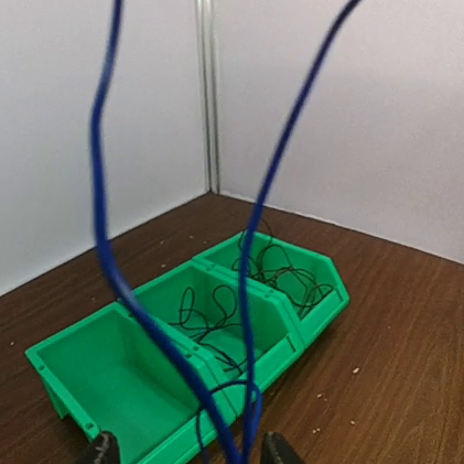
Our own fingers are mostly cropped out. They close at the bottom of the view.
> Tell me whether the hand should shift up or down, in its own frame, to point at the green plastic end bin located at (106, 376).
down
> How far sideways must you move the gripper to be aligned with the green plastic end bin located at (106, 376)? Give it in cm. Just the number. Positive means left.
9.6
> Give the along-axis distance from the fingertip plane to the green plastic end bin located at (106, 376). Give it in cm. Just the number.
25.5
